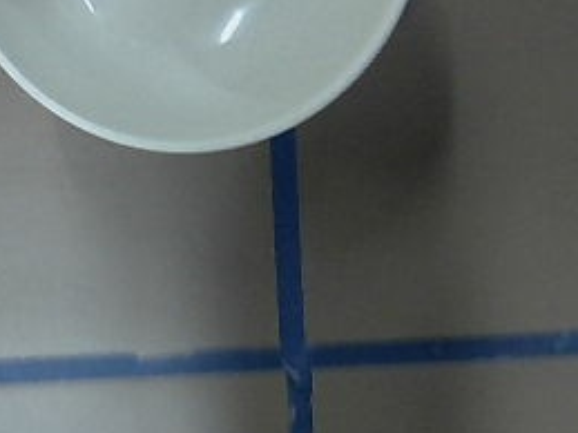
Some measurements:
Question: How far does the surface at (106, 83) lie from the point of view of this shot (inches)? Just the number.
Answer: 15.3

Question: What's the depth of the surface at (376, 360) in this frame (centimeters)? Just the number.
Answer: 43.0

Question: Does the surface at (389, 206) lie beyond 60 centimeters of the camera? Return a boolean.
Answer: False

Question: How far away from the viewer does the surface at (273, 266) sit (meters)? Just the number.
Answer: 0.421

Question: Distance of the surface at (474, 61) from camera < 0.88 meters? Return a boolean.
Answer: True

